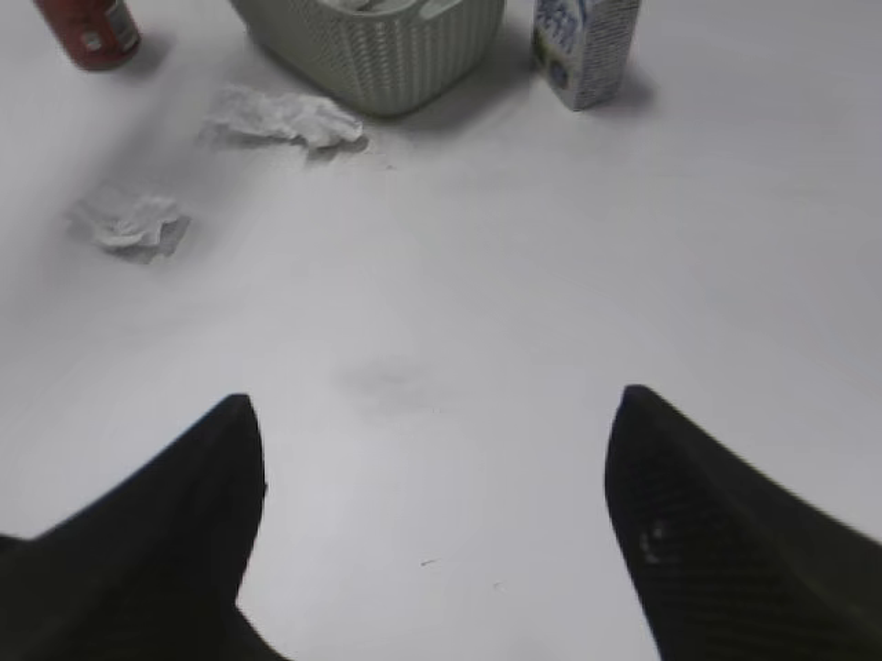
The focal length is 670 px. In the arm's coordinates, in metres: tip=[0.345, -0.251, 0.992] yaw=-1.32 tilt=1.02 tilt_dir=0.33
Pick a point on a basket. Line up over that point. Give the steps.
Basket: pixel (393, 62)
Going straight down, the gripper lands at: (493, 631)
Offset right in the picture ≈ -0.040 m
Offset up in the picture ≈ 0.304 m
Picture right, in the arm's axes = (cos(yaw), sin(yaw)) = (cos(-1.32), sin(-1.32)) = (0.248, -0.969)
Picture up, in the arm's axes = (-sin(yaw), cos(yaw)) = (0.969, 0.248)
Move = offset right × picture right + offset up × picture up = -0.040 × (0.248, -0.969) + 0.304 × (0.969, 0.248) = (0.285, 0.114) m
Target = tip + move = (0.345, -0.251) + (0.285, 0.114) = (0.630, -0.137) m
Distance to move = √(0.285² + 0.114²) = 0.307 m
Lined up before moving (within 0.02 m)? 0.307 ≥ 0.02, so no
